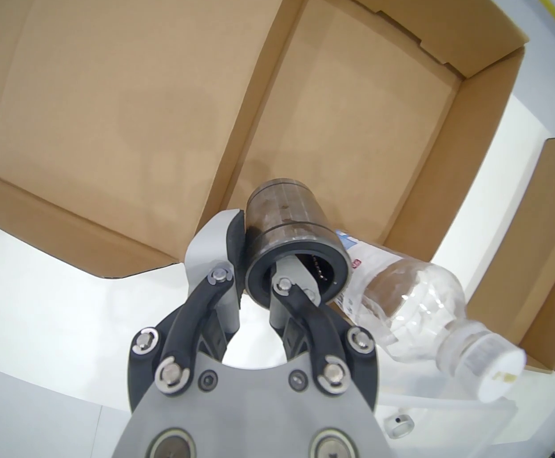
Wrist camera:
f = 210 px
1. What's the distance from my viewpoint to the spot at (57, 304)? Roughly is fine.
It's 21 cm away.
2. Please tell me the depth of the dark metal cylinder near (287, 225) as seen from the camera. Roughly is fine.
Estimated at 11 cm.
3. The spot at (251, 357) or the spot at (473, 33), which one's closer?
The spot at (473, 33) is nearer the lens.
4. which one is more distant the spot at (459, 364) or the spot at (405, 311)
The spot at (405, 311), it's more distant.
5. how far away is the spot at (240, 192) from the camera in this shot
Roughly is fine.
Looks like 23 cm.
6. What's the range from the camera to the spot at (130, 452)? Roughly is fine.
That's 4 cm.
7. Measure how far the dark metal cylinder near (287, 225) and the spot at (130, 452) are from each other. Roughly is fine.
Approximately 10 cm.
